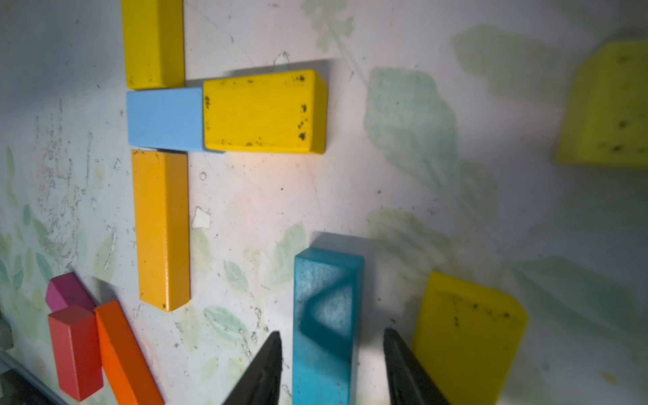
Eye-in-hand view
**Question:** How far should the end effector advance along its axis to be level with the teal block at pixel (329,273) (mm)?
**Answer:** Around 11 millimeters forward.

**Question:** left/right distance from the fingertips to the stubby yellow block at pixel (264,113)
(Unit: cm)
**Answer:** For the stubby yellow block at pixel (264,113): 2.7 centimeters to the left.

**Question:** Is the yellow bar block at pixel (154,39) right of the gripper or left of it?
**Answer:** That's left.

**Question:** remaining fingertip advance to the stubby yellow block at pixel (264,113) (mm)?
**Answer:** 42 millimeters along the approach axis.

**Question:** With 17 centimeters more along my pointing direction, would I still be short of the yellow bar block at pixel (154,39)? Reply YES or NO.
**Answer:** NO

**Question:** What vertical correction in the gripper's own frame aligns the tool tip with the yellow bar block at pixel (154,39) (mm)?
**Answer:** For the arm to point straight at the yellow bar block at pixel (154,39), its up/down shift in the gripper's frame is 108 millimeters up.

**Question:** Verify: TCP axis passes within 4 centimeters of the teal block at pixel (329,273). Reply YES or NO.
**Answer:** YES

